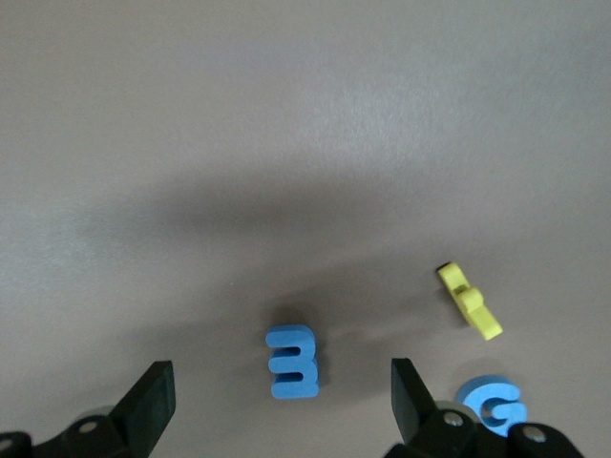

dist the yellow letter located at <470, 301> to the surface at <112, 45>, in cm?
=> 20 centimetres
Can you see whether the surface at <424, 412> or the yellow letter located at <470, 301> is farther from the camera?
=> the yellow letter located at <470, 301>
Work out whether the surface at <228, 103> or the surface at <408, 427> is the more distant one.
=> the surface at <228, 103>
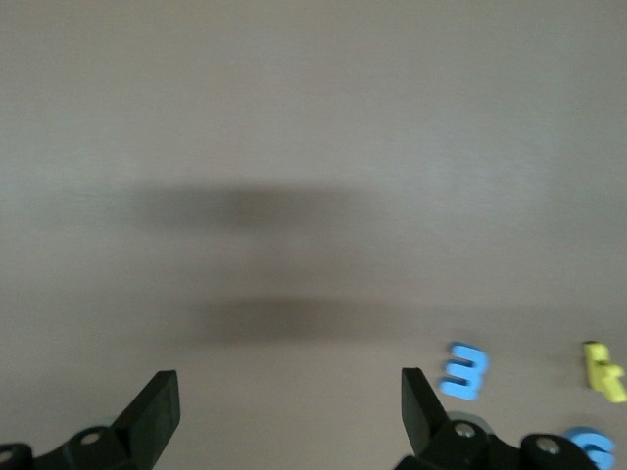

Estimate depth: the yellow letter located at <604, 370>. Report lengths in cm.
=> 25 centimetres
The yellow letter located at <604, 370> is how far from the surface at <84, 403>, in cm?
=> 37 centimetres
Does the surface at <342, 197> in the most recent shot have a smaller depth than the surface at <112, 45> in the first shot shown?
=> no
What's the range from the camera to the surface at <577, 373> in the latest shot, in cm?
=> 26 centimetres
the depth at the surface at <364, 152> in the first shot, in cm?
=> 17 centimetres
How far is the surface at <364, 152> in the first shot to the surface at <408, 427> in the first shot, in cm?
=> 11 centimetres
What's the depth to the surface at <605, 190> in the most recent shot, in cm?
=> 24 centimetres
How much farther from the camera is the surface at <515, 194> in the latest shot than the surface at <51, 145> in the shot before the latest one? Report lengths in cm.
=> 7 centimetres
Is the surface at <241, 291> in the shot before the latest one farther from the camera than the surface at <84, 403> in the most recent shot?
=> no
